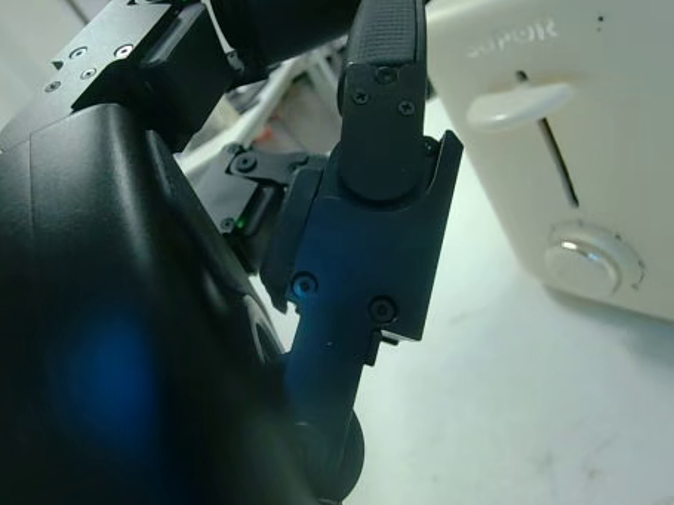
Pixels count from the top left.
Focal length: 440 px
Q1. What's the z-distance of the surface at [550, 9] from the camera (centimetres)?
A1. roughly 15.3 cm

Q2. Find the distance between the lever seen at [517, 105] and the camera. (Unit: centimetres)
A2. roughly 16.9 cm

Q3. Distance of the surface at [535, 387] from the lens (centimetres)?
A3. roughly 23.8 cm

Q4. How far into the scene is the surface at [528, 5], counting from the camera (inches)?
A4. roughly 6.1 in

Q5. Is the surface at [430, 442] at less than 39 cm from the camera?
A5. yes

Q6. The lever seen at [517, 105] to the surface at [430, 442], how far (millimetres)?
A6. roughly 171 mm

